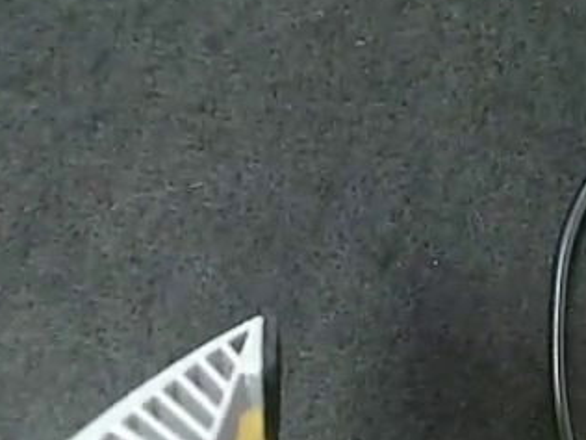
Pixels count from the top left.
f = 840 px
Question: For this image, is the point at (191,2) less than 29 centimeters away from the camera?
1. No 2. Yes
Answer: 2

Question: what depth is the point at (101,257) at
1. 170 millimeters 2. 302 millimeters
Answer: 1

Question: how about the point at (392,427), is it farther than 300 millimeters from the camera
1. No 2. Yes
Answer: 1

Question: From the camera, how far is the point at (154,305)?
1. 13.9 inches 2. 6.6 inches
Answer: 2

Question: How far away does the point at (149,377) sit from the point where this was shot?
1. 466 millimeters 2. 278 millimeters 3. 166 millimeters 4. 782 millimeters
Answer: 3

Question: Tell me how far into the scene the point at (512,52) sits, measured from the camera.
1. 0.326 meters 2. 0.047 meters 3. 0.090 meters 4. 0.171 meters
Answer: 4

